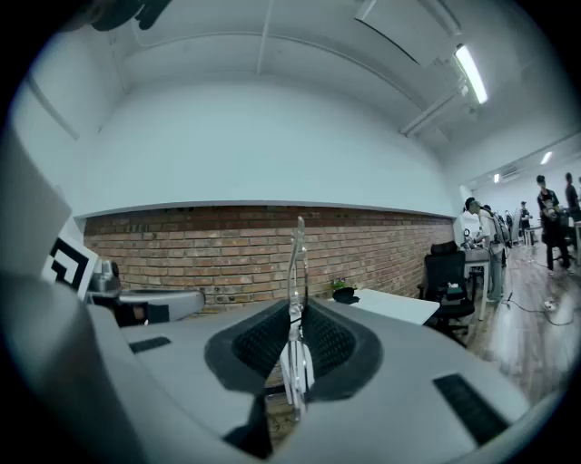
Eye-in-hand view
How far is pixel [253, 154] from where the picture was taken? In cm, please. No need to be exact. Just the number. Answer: 81
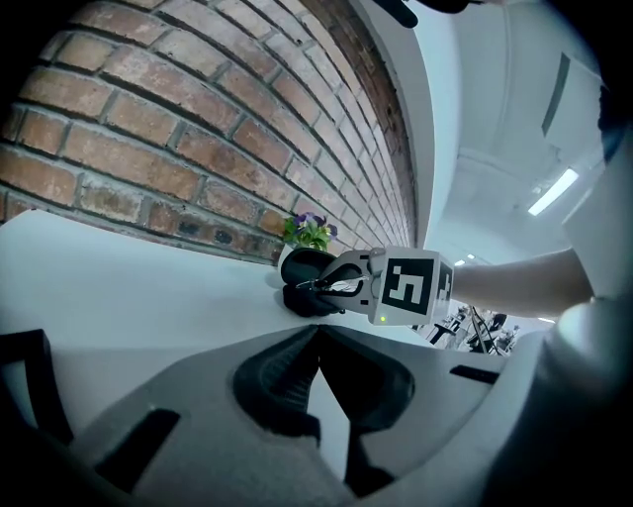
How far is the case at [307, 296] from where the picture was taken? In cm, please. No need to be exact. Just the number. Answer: 24
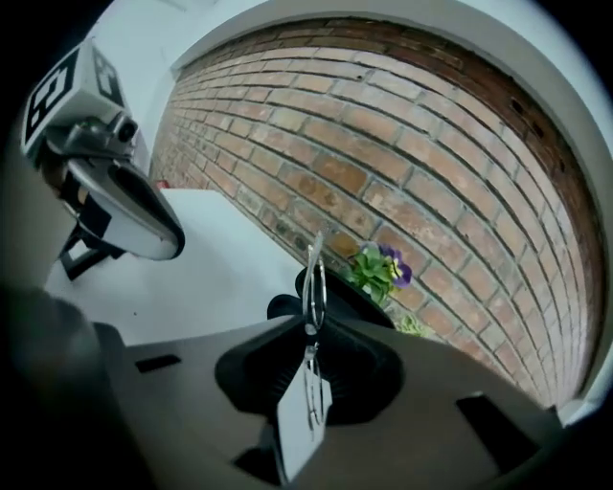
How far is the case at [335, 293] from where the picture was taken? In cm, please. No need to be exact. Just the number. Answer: 19
